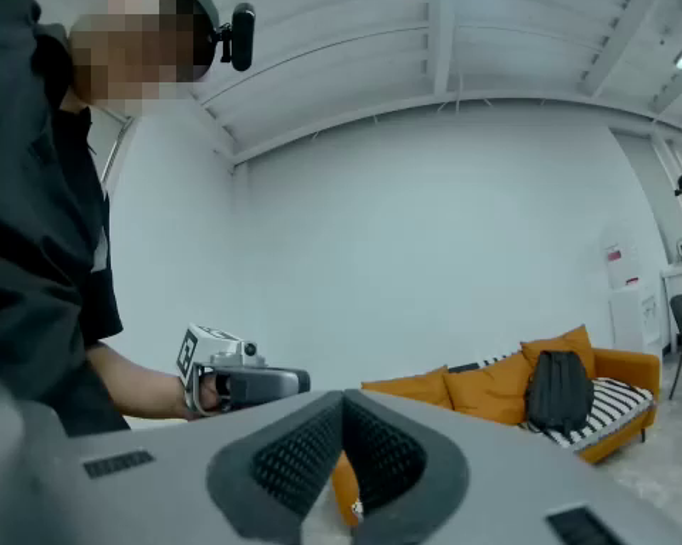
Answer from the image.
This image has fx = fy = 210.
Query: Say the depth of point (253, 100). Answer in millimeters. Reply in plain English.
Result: The depth of point (253, 100) is 1461 millimeters.
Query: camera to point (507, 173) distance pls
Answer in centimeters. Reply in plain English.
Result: In camera coordinates, point (507, 173) has a depth of 138.3 centimeters.
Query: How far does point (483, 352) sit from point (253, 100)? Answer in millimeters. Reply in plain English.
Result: Going straight from point (253, 100) to point (483, 352) covers 2593 millimeters.
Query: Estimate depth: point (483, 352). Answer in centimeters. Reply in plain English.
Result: The camera sees point (483, 352) at a depth of 120.4 centimeters.
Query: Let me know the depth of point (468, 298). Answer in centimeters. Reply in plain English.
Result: The range from the camera to point (468, 298) is 130.3 centimeters.
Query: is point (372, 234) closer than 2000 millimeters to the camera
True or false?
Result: true
